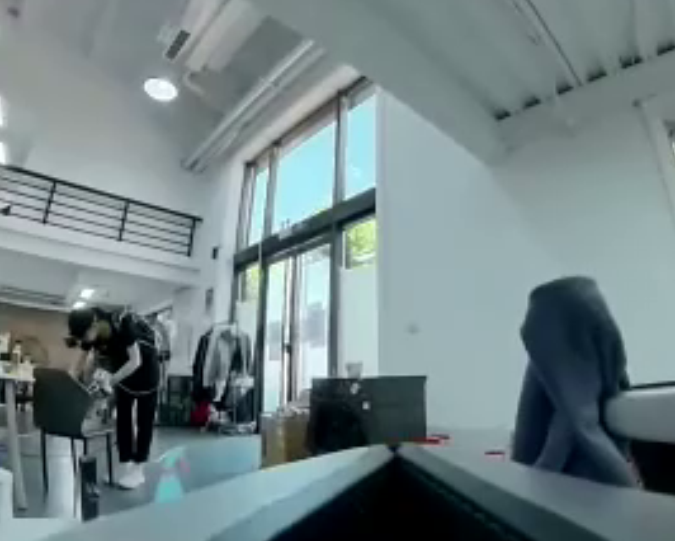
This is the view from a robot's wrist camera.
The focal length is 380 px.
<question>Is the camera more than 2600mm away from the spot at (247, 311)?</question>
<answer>Yes.</answer>
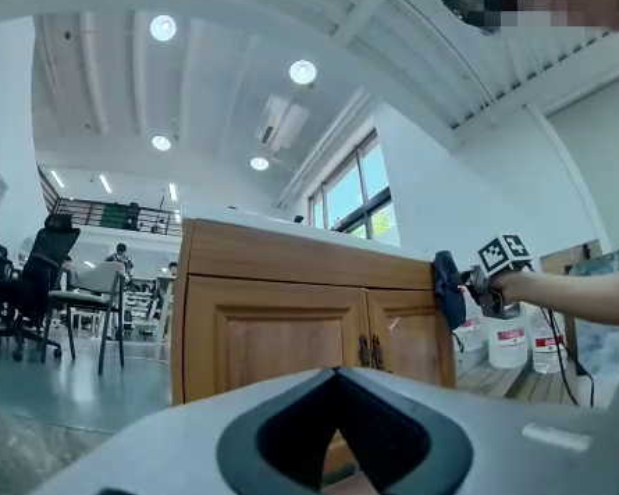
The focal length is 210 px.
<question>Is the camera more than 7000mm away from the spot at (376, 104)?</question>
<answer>No.</answer>
